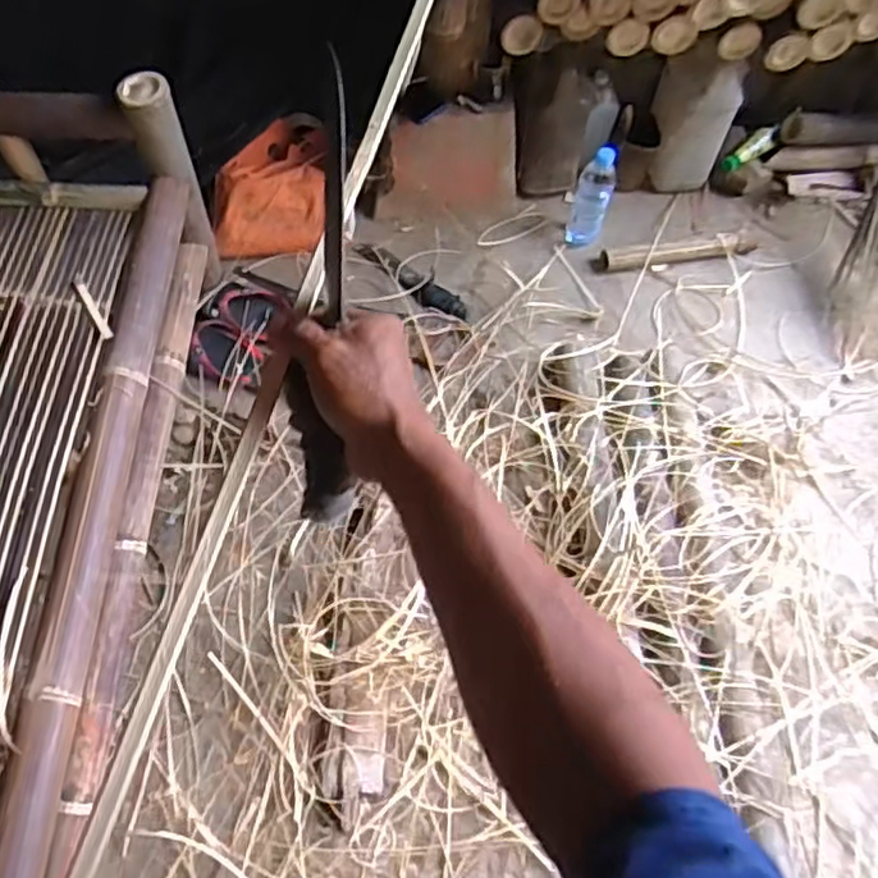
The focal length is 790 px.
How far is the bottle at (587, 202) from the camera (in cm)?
150.4
